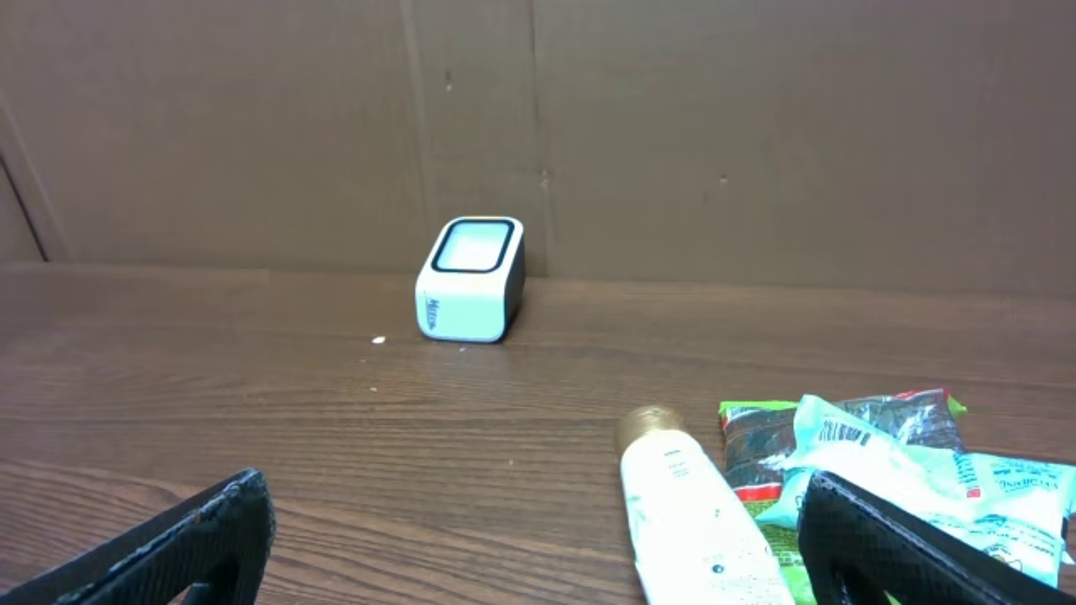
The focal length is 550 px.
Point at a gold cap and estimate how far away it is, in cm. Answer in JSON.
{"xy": [648, 419], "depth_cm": 33.8}
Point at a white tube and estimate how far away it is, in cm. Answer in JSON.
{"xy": [703, 557], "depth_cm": 25.4}
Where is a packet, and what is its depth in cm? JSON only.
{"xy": [992, 498], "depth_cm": 22.9}
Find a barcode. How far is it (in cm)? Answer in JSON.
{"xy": [838, 431], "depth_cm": 27.9}
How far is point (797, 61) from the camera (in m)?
0.504
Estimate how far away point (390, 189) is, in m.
0.684
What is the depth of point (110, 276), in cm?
79.4
